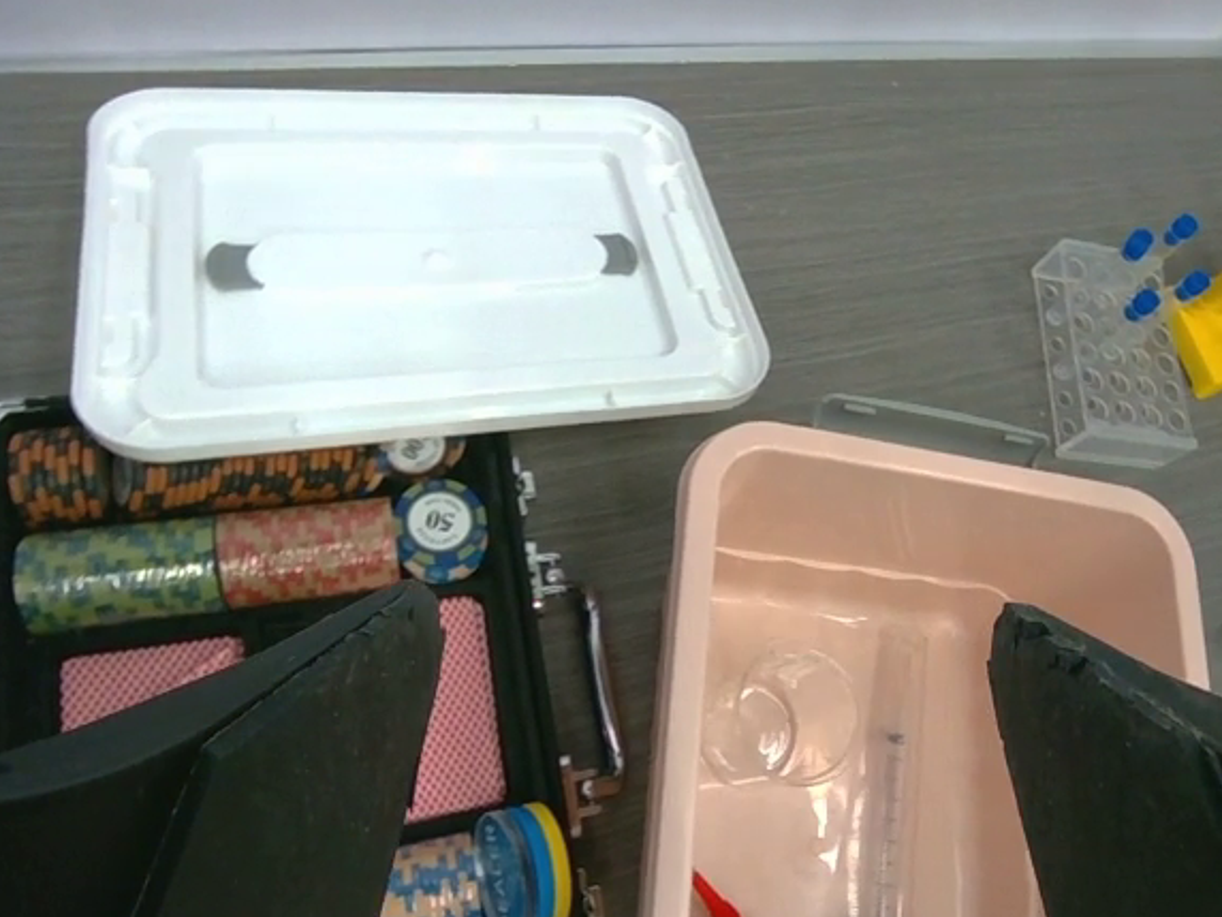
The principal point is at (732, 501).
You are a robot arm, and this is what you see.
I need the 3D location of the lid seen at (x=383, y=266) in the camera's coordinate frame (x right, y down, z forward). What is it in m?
(-0.169, -0.114, 0.445)

